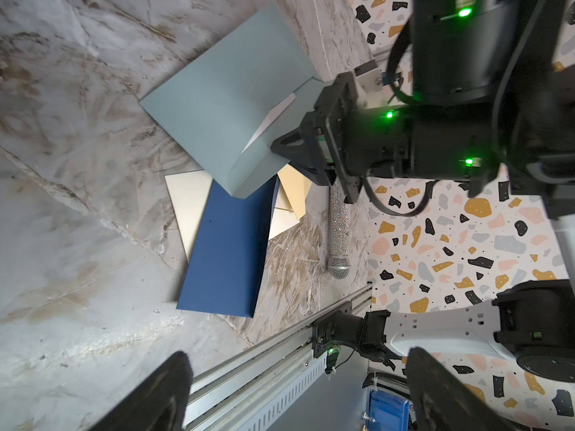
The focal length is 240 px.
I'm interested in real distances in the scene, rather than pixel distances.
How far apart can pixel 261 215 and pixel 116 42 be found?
214mm

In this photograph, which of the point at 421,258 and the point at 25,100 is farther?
the point at 421,258

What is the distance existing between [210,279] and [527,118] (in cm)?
29.1

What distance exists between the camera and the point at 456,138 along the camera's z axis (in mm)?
161

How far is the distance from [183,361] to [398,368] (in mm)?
867

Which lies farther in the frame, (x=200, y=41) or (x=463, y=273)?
(x=463, y=273)

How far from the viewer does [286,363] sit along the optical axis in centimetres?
41.3

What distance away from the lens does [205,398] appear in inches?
11.04

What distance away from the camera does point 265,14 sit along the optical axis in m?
0.322

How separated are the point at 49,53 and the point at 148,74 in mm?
65

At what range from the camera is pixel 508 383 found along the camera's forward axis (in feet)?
1.953

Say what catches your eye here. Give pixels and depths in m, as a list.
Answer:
- envelope (219,112): 0.262 m
- glittery microphone (339,231): 0.512 m

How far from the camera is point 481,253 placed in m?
0.656

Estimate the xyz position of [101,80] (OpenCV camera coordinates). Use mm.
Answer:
(-146, -99, 202)

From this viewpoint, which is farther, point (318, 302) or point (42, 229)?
point (318, 302)

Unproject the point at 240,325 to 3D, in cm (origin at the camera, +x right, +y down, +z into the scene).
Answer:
(-6.3, 14.1, 32.7)

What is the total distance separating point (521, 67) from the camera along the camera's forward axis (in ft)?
0.425

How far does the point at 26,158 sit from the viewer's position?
169 mm
